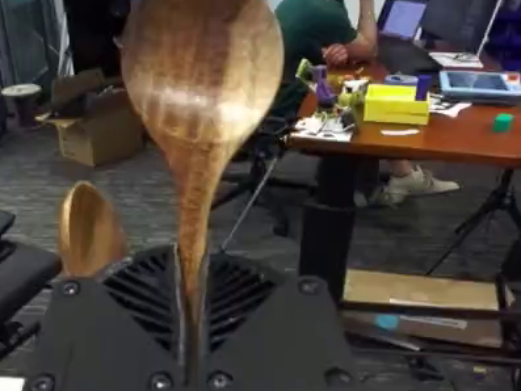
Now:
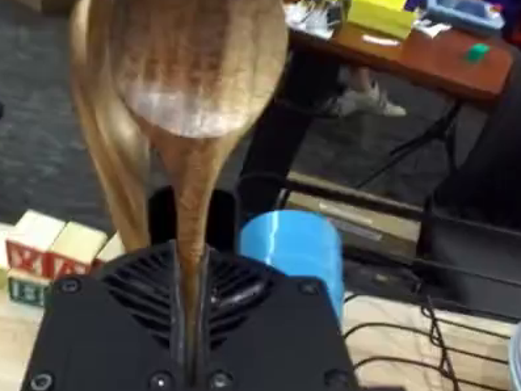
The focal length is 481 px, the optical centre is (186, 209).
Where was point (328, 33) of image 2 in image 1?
[347, 136]
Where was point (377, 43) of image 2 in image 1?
[397, 135]
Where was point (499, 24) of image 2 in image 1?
[520, 90]
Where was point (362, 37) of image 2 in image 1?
[382, 132]
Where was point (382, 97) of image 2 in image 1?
[428, 177]
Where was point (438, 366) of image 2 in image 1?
out of view
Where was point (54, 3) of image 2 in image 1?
[103, 157]
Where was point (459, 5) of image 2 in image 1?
[474, 82]
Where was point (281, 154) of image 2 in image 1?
[332, 255]
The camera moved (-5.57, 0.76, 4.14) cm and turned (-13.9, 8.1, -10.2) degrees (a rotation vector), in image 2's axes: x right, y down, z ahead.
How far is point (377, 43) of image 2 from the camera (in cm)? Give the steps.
Match in image 1: (397, 135)
Lens distortion: small
With the camera's turn undone = (397, 135) rotated by (13.9, -8.1, 10.2) degrees = (350, 51)
Shift in x = 350 - 377 = -27 px
Pixels from centre = 350 - 186 = 164 px
Depth = (focal length * move right - pixels from centre * move ahead) / shift = (481 * (-5.57) - 164 * 4.14) / (-27) = (-2679.17 - 678.96) / (-27) = -3358.13 / (-27) = 124.4 cm
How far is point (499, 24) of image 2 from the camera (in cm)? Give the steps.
Match in image 1: (520, 90)
Lens distortion: small
With the camera's turn undone = (520, 90) rotated by (13.9, -8.1, 10.2) degrees = (473, 30)
Shift in x = 473 - 499 = -26 px
Pixels from centre = 473 - 186 = 287 px
Depth = (focal length * move right - pixels from centre * move ahead) / shift = (481 * (-5.57) - 287 * 4.14) / (-26) = (-2679.17 - 1188.18) / (-26) = -3867.35 / (-26) = 148.7 cm
